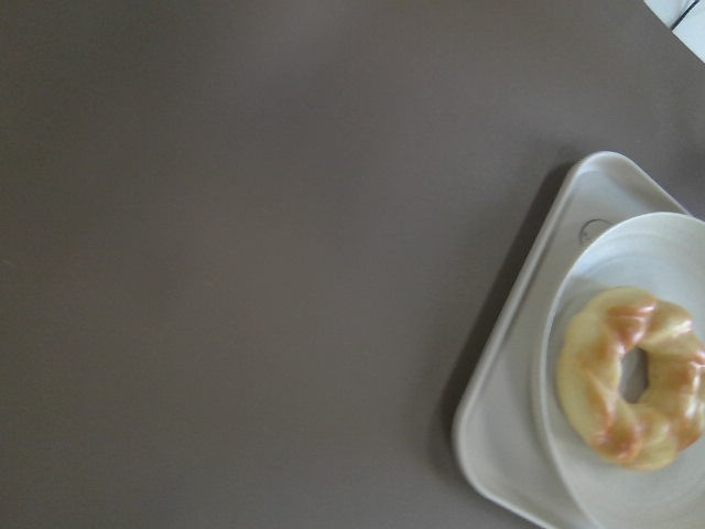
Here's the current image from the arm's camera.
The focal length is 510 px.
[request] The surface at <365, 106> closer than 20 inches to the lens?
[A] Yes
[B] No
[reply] A
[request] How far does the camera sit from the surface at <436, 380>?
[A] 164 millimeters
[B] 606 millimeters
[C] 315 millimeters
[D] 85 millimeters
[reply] C
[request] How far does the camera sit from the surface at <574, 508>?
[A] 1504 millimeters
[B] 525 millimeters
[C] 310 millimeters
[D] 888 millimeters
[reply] C
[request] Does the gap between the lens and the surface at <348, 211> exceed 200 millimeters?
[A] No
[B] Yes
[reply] B
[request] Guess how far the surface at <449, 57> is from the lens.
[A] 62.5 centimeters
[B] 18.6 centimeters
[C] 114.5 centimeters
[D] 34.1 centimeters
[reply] D
